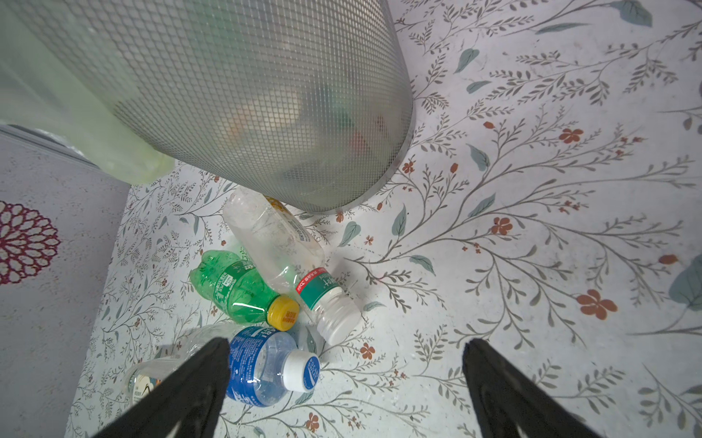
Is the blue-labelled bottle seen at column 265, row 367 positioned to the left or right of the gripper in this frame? left
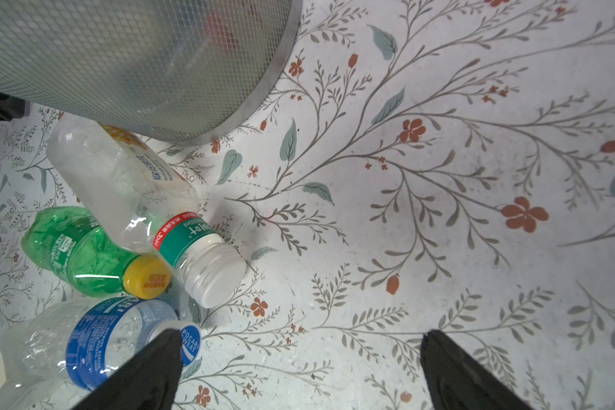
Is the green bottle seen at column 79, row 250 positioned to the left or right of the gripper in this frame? left
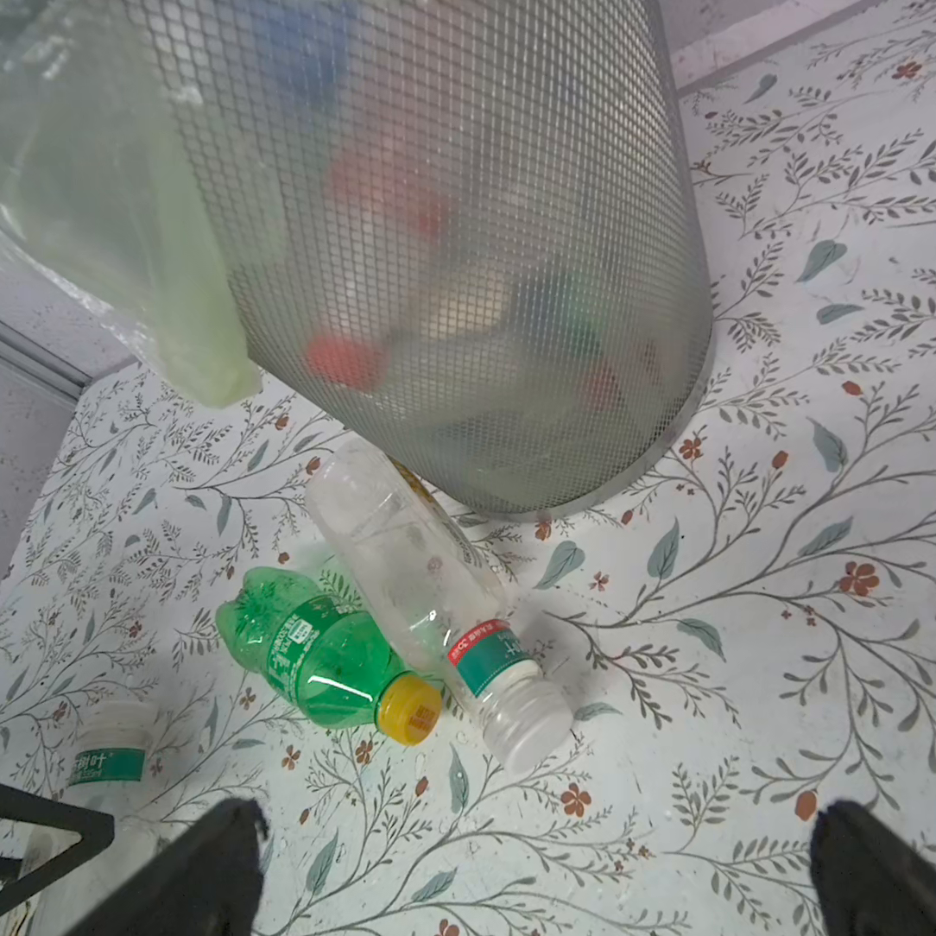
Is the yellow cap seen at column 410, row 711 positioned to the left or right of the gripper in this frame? left
